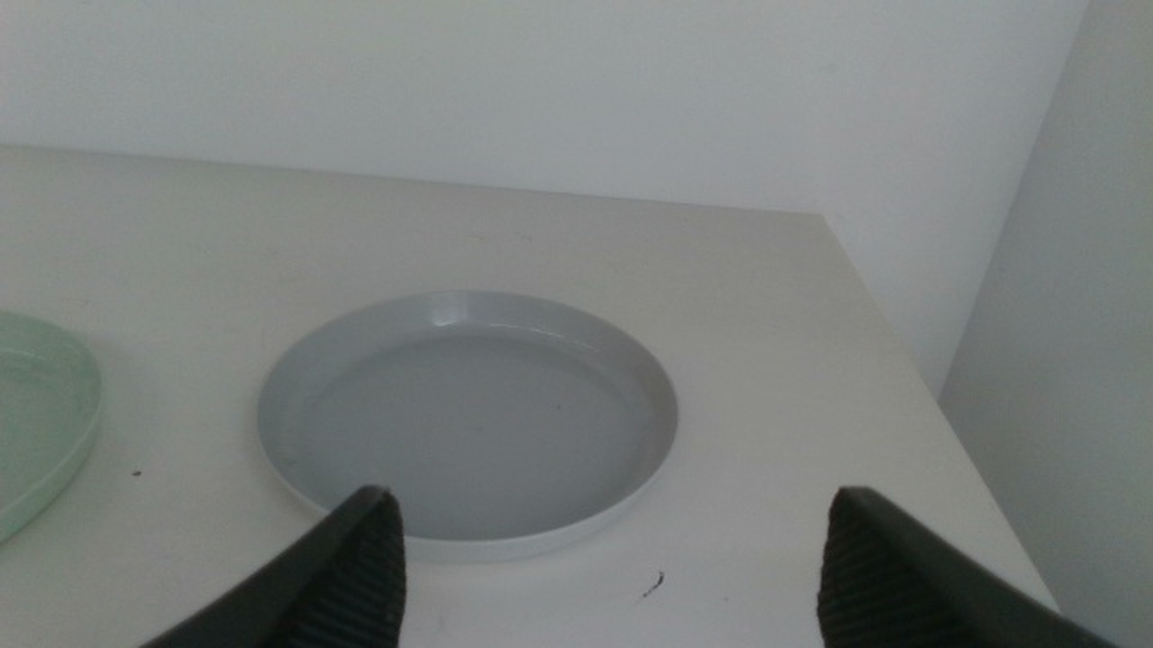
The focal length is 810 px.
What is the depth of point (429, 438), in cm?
37.7
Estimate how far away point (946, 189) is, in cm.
64.6
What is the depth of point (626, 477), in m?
0.363
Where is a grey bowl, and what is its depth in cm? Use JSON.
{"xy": [481, 402], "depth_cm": 40.4}
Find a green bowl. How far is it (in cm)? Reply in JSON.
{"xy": [49, 375], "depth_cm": 39.1}
